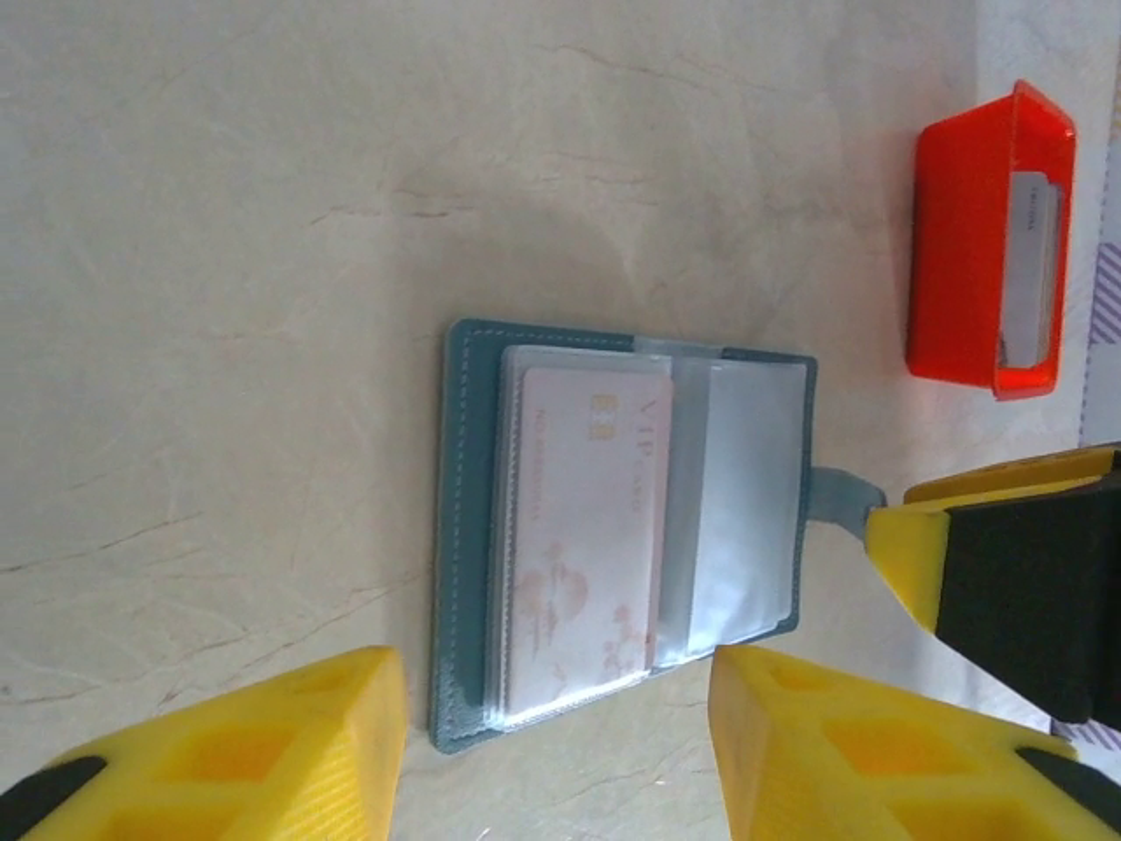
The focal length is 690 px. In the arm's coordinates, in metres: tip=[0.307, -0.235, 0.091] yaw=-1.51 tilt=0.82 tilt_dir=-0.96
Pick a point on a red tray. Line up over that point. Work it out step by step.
Red tray: at (981, 237)
Where the gripper would land: (327, 576)
Error right in the image: about 0.269 m
Error up in the image: about 0.100 m
Image right, in the arm's axes = (cos(yaw), sin(yaw)) = (cos(-1.51), sin(-1.51)) = (0.061, -0.998)
Image up, in the arm's axes = (-sin(yaw), cos(yaw)) = (0.998, 0.061)
Move = error right * image right + error up * image up = 0.269 * (0.061, -0.998) + 0.100 * (0.998, 0.061) = (0.116, -0.262) m
Target = tip + move = (0.307, -0.235) + (0.116, -0.262) = (0.423, -0.497) m
Length of the move = sqrt(0.116^2 + (-0.262)^2) = 0.287 m
Lined up before the move (within 0.02 m)? 0.287 >= 0.02, so no
